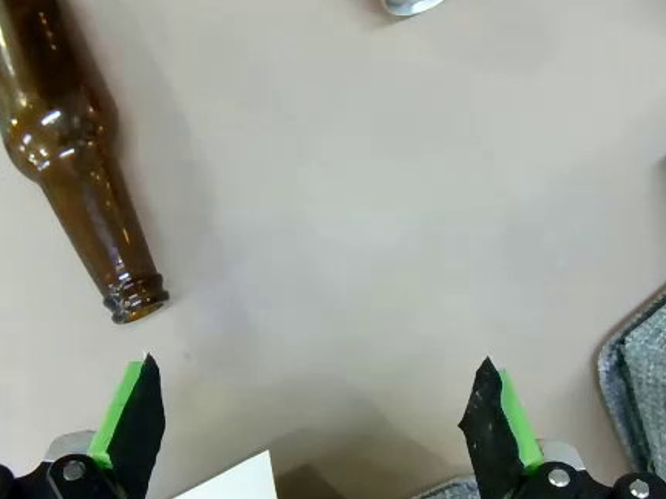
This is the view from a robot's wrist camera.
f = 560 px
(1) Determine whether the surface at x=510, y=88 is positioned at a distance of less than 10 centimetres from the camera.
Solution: nope
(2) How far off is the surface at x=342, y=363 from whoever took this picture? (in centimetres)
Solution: It's about 23.9 centimetres away.
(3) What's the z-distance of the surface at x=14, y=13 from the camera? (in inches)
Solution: Estimated at 8.0 inches.
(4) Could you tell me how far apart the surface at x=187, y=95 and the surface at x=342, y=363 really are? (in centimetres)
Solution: I get 14.3 centimetres.
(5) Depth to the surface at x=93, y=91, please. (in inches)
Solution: 8.8 inches from the camera.
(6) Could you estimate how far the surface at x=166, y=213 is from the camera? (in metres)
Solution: Estimated at 0.248 metres.
